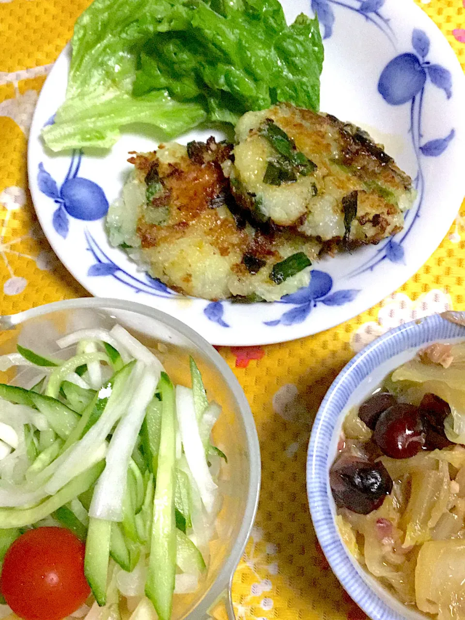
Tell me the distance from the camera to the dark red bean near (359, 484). 12.7in.
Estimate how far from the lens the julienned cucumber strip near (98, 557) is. 12.4in.
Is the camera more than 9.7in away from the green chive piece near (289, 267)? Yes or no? Yes.
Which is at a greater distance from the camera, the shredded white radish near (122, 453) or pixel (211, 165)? Pixel (211, 165).
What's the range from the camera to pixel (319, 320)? 15.2in.
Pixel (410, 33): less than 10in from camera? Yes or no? No.
